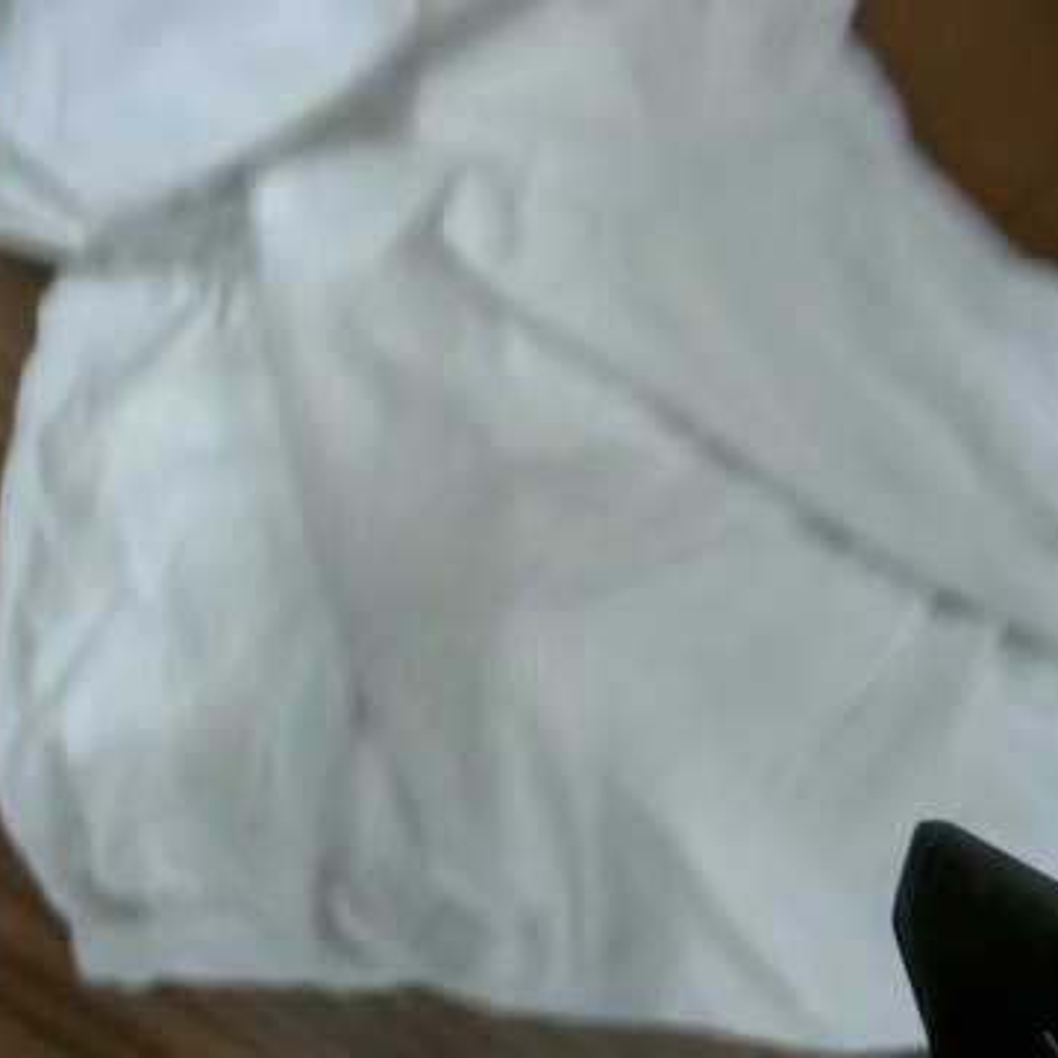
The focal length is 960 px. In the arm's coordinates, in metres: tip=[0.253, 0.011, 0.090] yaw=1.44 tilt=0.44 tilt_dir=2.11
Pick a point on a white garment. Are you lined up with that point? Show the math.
White garment: pixel (636, 527)
Going straight down, the gripper lands at: (255, 605)
Gap right in the image ≈ 0.088 m
Gap up in the image ≈ 0.011 m
Image right, in the arm's axes = (cos(yaw), sin(yaw)) = (cos(1.44), sin(1.44)) = (0.130, 0.991)
Image up, in the arm's axes = (-sin(yaw), cos(yaw)) = (-0.991, 0.130)
Move = gap right × image right + gap up × image up = 0.088 × (0.130, 0.991) + 0.011 × (-0.991, 0.130) = (0.001, 0.089) m
Goal = tip + move = (0.253, 0.011) + (0.001, 0.089) = (0.254, 0.100) m
Length of the move = √(0.001² + 0.089²) = 0.089 m
Lined up (within 0.02 m)? 0.089 ≥ 0.02, so no
